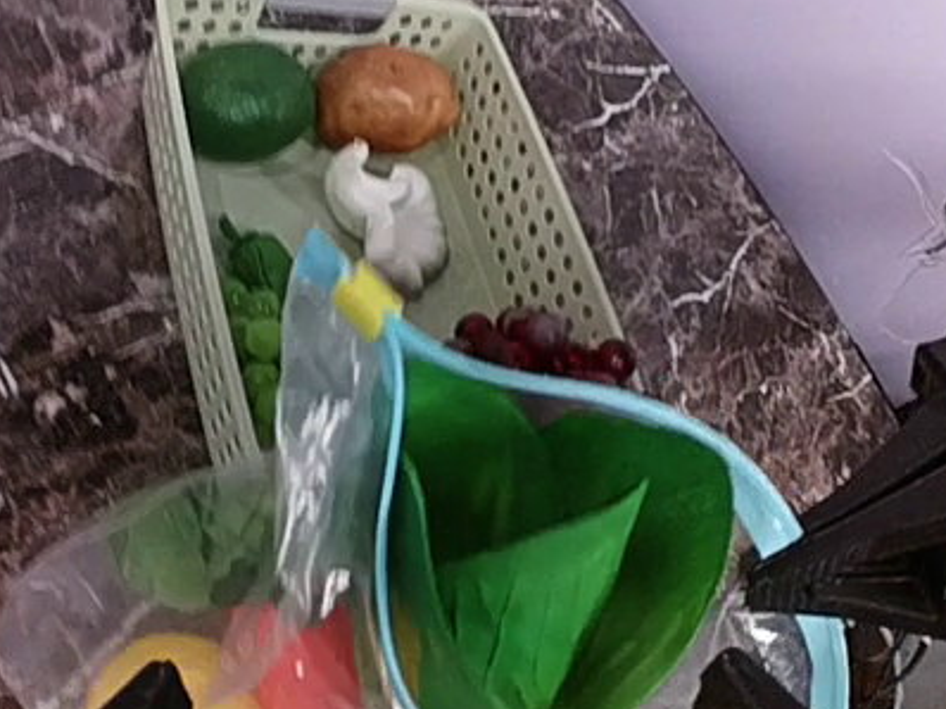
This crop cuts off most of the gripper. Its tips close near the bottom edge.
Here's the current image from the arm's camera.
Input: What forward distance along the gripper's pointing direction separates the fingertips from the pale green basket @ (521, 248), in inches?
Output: 14.7 inches or so.
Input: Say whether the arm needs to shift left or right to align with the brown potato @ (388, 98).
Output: That's left.
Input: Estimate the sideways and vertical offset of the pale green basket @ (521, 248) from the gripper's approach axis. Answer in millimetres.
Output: You'd move 49 millimetres to the right and 93 millimetres down.
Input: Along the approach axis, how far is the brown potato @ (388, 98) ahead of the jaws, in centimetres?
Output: It's 39.4 centimetres.
